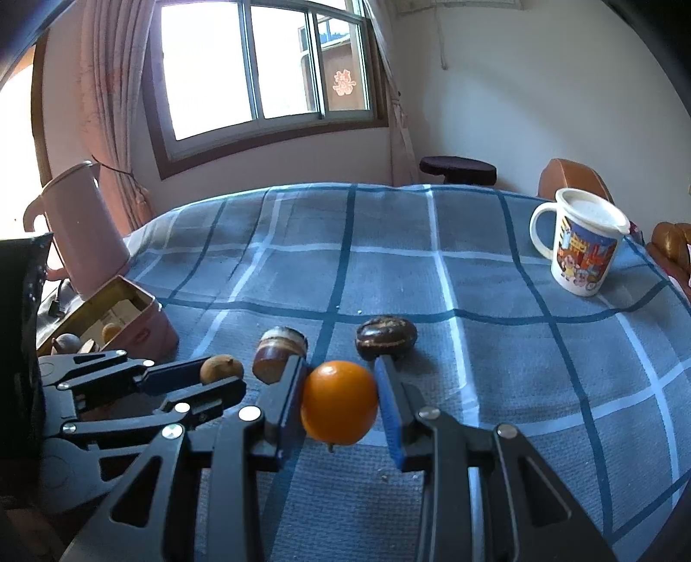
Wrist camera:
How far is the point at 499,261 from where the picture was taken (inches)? Maybe 10.4 inches.
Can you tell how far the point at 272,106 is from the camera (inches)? Close to 49.6 inches.
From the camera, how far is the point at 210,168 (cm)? 106.7 centimeters.
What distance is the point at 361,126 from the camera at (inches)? Looks like 68.5 inches.
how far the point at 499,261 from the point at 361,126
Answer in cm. Around 194.9 centimeters, point to point.
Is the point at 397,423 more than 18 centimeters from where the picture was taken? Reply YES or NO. NO.
